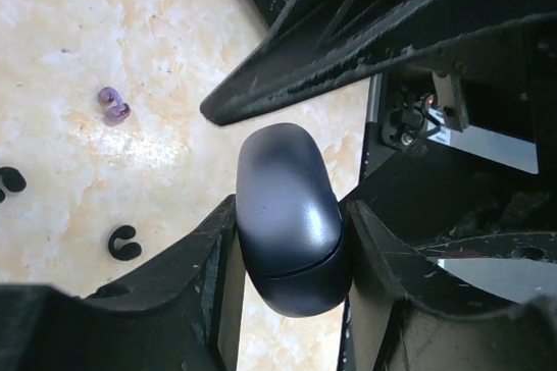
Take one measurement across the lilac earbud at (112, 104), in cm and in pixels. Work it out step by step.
True span ≈ 2.8 cm
Edge pixels: (101, 91), (124, 118)
Span in the image = sqrt((124 - 101)^2 + (118 - 91)^2) = 35 px
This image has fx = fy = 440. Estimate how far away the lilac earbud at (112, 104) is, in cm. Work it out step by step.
Distance from the camera = focal length * true span / span in the image = 440 * 2.8 / 35 = 35.2 cm
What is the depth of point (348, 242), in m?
0.118
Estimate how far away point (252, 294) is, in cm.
38.9
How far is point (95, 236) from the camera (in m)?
0.332
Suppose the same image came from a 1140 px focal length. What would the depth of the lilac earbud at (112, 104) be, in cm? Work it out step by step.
Distance from the camera = focal length * true span / span in the image = 1140 * 2.8 / 35 = 91.2 cm
